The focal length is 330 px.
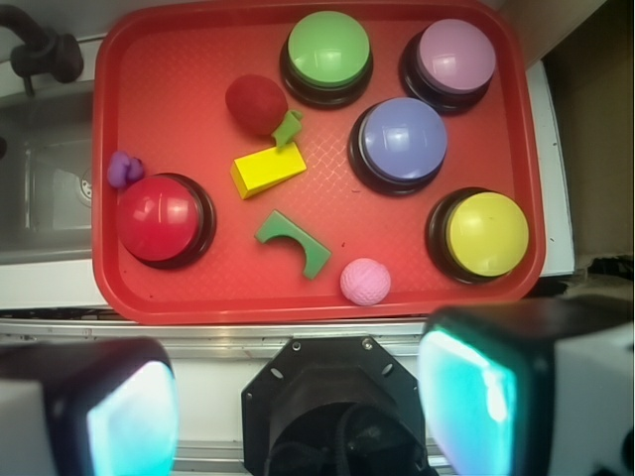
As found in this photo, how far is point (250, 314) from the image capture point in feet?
0.892

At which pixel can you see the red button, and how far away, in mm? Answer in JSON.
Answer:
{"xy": [160, 215], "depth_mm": 252}

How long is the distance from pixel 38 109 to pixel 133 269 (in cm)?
19.4

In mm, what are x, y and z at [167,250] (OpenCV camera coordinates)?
(-106, 6, 255)

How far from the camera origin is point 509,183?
0.976ft

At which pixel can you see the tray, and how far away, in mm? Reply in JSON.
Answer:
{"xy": [108, 288], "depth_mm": 269}

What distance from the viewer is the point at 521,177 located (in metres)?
0.293

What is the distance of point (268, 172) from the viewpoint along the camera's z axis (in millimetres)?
278

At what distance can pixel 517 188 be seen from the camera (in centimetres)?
29.6

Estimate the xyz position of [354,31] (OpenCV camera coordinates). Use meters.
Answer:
(0.045, -0.180, 0.270)

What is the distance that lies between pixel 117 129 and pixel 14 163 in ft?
0.387

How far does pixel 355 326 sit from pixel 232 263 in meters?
0.119

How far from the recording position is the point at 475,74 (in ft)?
0.890

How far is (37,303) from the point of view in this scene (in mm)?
287

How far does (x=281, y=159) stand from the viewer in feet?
0.922
